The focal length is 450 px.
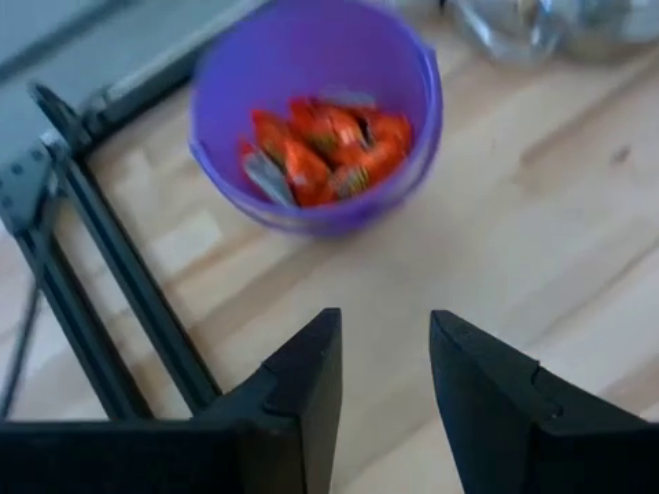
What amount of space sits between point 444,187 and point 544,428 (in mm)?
318

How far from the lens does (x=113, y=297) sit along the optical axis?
371 mm

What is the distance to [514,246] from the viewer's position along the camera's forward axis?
340 mm

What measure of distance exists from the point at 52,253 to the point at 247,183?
193 millimetres

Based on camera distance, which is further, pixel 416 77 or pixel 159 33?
pixel 159 33

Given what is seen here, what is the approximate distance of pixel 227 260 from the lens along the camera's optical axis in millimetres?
368

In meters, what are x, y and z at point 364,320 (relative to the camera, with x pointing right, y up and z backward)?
(0.027, -0.057, -0.343)

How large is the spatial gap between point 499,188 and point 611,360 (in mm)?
152

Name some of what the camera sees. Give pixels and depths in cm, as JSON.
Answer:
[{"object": "purple cup", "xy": [316, 220], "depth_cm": 25.4}]

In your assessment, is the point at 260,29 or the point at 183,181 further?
the point at 183,181

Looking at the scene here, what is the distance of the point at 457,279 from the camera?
0.34m

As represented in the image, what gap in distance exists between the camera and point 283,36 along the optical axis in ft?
0.97

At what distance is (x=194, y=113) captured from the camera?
26.7 centimetres

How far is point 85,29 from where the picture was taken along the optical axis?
1.62 meters

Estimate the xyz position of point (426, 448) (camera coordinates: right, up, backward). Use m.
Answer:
(0.070, -0.146, -0.317)

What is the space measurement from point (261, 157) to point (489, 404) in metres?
0.27

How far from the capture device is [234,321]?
356 mm

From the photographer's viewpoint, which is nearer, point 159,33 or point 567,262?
point 567,262
